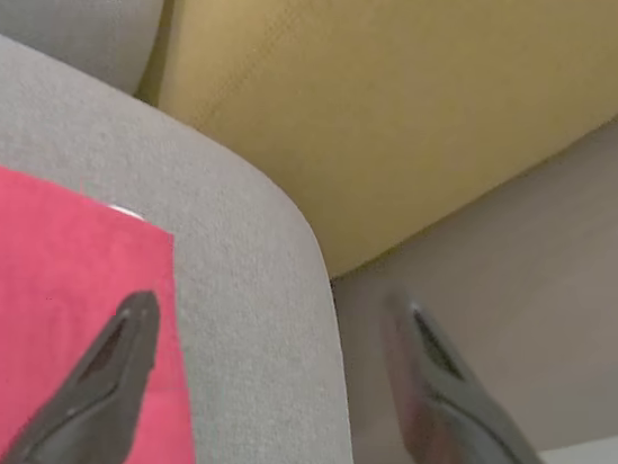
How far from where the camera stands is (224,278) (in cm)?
32.2

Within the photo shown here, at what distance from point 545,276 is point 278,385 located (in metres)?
0.29

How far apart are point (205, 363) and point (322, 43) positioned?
24.0 cm

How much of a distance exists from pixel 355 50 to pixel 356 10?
28 millimetres

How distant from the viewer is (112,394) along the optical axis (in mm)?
79

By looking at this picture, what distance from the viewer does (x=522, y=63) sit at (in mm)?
418

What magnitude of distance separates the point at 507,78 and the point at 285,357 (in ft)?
0.87

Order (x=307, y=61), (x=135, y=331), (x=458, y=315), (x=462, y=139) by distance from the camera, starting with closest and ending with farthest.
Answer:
(x=135, y=331) < (x=307, y=61) < (x=462, y=139) < (x=458, y=315)

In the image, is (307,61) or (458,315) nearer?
(307,61)

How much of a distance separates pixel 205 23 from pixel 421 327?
1.321 ft

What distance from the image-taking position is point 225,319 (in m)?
0.30

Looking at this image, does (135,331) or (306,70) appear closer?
(135,331)

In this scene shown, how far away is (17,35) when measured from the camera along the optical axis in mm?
384

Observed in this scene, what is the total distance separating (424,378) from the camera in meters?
0.09

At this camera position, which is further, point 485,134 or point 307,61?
point 485,134

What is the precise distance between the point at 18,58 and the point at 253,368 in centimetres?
22.2

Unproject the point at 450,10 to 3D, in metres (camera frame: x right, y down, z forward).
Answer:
(0.091, -0.143, 0.376)

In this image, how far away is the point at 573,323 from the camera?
0.47 m

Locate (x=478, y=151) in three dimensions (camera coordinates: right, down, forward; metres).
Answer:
(0.144, -0.068, 0.492)

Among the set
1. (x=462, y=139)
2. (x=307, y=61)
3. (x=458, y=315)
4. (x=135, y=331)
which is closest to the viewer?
(x=135, y=331)

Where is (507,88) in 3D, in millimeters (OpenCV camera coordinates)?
(148, -107, 436)

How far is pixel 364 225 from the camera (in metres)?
0.56

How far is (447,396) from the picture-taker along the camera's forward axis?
0.269 ft
